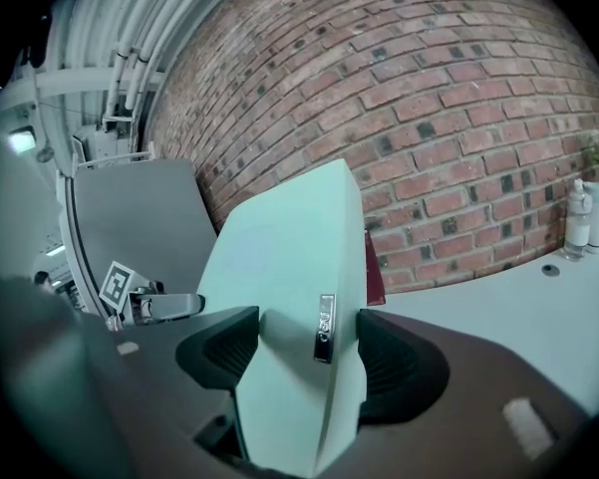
If I'm looking through this camera, how far away is pixel (312, 361)? -> approximately 67 millimetres
Tell me: the pale-green box at (296, 311) or pixel (429, 303), which is nearer the camera? -> the pale-green box at (296, 311)
Does pixel (269, 252) appear closer to the camera than pixel (388, 238) in this picture? -> yes
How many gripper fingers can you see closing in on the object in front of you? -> There are two gripper fingers.
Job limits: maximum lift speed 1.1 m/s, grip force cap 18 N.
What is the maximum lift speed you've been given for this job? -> 1.1 m/s
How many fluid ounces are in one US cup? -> 8 fluid ounces
Give me the depth of pixel (193, 222). -> approximately 543 millimetres
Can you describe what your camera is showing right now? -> A gripper with two dark fingers is holding a pale-green, box-like object in front of a red brick wall, with a white tabletop to the right and a grey panel to the left.
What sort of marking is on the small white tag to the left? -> It has a black-and-white square pattern, like a fiducial marker.
